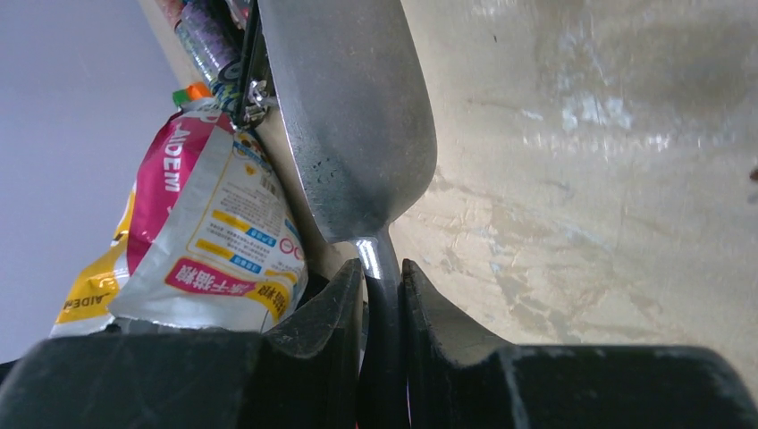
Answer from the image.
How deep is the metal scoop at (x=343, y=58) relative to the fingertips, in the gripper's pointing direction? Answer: 0.016 metres
